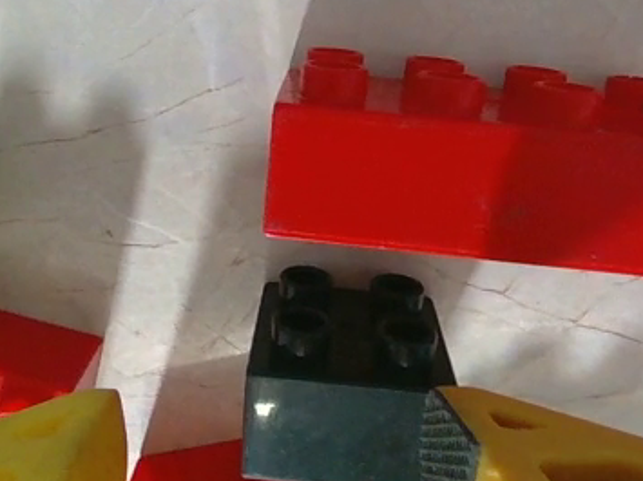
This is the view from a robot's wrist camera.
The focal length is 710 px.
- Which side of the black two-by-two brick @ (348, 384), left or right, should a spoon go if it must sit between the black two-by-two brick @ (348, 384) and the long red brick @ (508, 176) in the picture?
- Right.
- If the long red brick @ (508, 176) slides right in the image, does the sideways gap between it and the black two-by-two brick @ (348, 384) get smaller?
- No.
